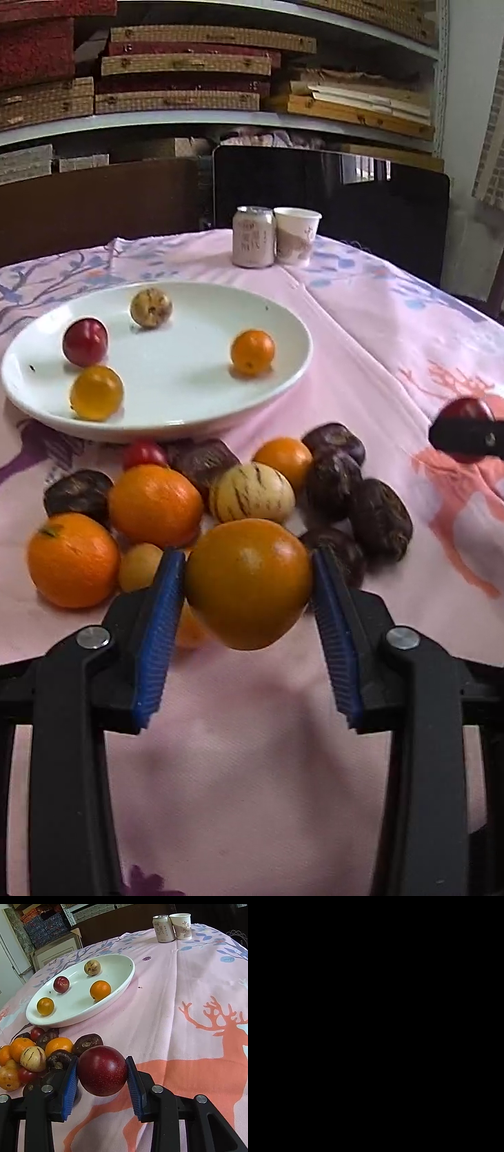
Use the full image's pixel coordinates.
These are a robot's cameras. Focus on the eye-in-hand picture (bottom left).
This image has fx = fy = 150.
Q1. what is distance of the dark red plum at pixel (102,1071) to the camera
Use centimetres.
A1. 9.5 cm

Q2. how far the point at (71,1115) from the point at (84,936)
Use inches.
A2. 55.7 in

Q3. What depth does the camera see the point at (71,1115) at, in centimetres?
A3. 13.5 cm

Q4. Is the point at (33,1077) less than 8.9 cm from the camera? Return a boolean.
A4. False

